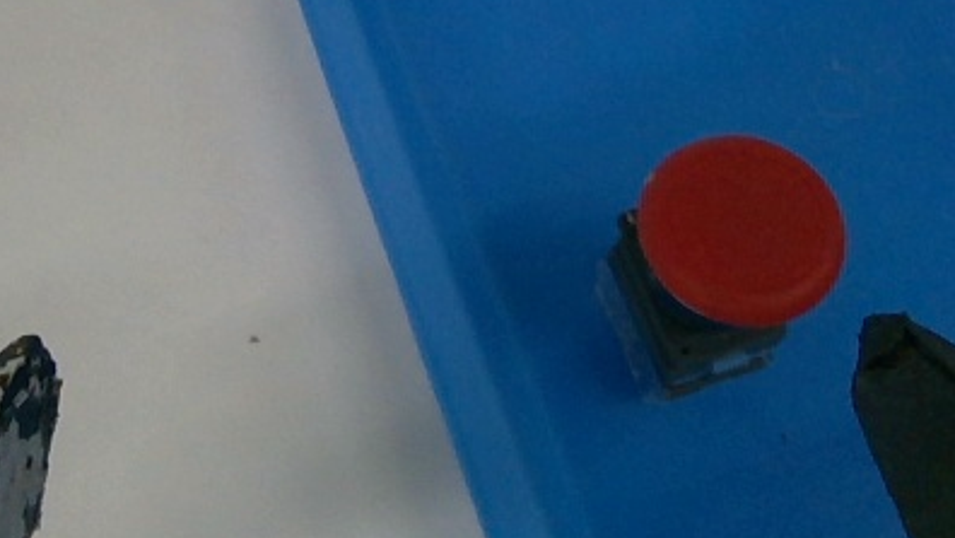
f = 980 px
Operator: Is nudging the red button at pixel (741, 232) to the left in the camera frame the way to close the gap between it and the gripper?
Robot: Yes
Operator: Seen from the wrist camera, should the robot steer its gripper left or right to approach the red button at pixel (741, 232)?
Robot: Right
